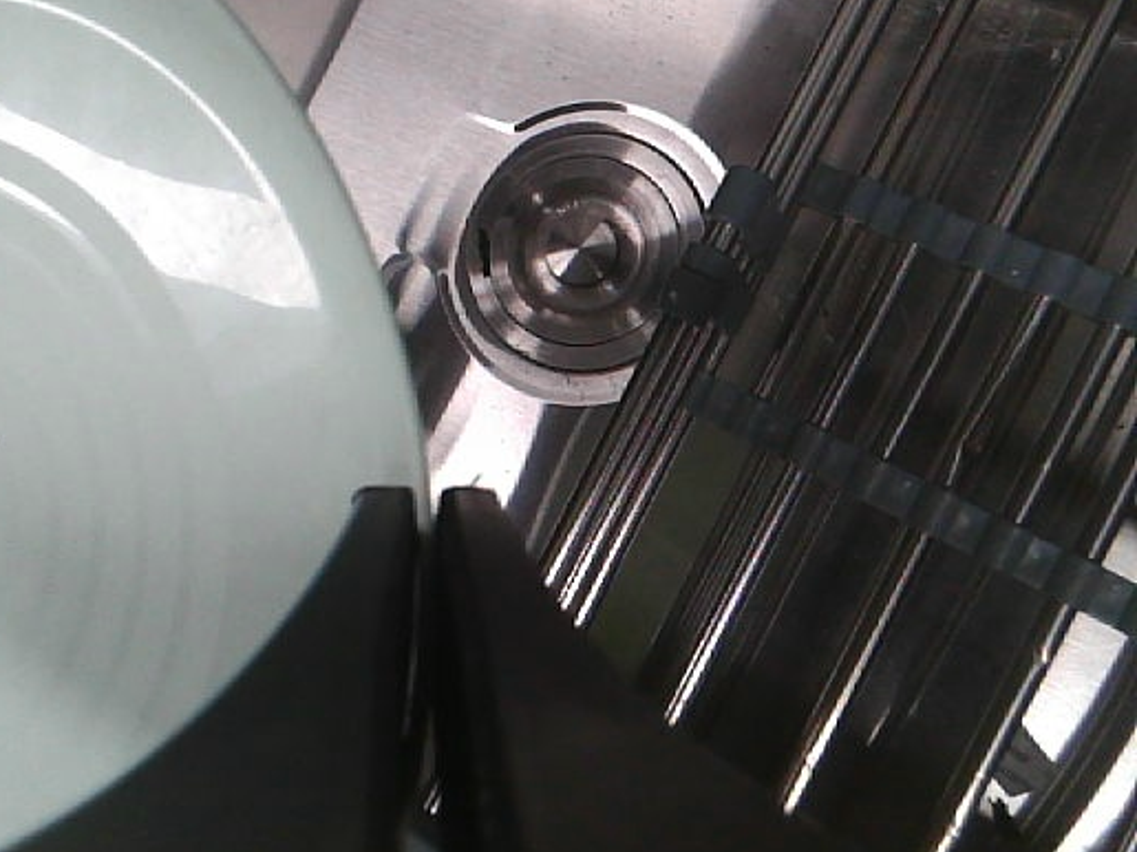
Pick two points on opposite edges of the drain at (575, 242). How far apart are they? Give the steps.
Real span ~ 13.8 cm
Edge pixels: (508, 380), (640, 110)
Span in pixels = sqrt((640 - 508)**2 + (380 - 110)**2) = 301 px
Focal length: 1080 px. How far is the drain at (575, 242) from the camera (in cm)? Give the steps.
Depth = focal length * real span / span in pixels = 1080 * 13.8 / 301 = 49.5 cm
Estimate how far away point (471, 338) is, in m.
0.509
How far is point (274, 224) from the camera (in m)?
0.143
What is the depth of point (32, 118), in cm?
15.8
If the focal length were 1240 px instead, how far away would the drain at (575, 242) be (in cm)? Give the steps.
Depth = focal length * real span / span in pixels = 1240 * 13.8 / 301 = 56.9 cm
